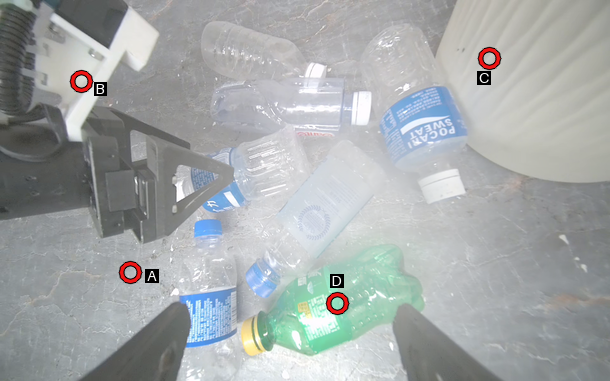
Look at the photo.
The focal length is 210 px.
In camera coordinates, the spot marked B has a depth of 5.3 inches.
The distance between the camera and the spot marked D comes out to 6.7 inches.
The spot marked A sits 11.6 inches from the camera.
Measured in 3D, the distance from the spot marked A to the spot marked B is 9.8 inches.
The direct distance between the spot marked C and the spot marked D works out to 8.1 inches.
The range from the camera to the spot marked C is 6.1 inches.
